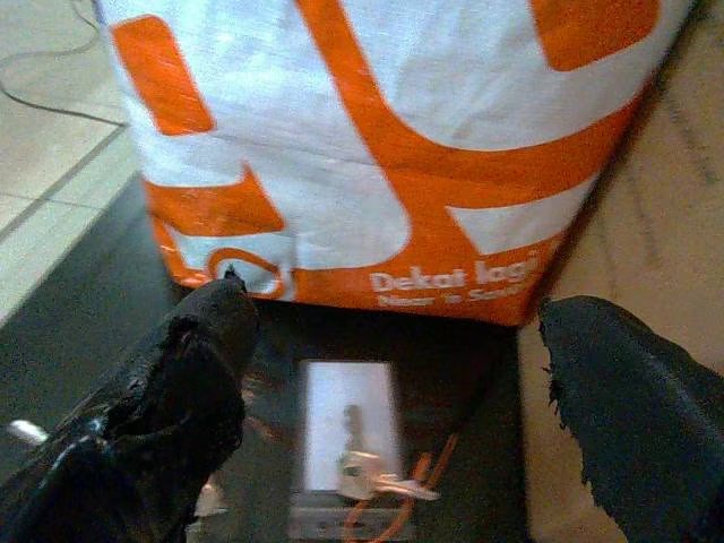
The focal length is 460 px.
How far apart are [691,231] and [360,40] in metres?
0.15

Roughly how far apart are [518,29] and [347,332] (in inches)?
8.49

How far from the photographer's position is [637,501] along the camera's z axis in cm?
7.0

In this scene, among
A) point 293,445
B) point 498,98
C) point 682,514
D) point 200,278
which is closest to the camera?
point 682,514

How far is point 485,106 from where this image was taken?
20.0 cm

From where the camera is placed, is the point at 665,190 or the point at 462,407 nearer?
the point at 665,190

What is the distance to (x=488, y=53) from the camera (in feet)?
0.61

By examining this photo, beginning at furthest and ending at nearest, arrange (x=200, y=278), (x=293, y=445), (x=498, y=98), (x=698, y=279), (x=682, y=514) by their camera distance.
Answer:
(x=200, y=278) > (x=293, y=445) > (x=498, y=98) > (x=698, y=279) > (x=682, y=514)

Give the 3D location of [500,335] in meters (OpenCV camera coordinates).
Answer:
(0.101, 0.049, 0.331)

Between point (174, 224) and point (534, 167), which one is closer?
point (534, 167)

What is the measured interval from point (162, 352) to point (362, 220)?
7.47 inches

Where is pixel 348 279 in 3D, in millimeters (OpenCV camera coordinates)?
(-8, 8, 288)

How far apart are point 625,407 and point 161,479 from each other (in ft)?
0.23

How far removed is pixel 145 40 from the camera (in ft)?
0.75

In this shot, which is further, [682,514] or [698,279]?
[698,279]

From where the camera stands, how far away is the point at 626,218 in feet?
0.70

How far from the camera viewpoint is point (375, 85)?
0.20 m

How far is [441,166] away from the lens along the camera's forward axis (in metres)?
0.22

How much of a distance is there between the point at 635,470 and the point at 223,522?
22.7 centimetres

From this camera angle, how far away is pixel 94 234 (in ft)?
1.27

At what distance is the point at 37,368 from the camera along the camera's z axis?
0.30 meters

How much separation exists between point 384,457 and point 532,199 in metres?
0.16

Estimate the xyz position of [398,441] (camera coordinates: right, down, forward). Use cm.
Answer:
(2.2, 10.4, 27.2)
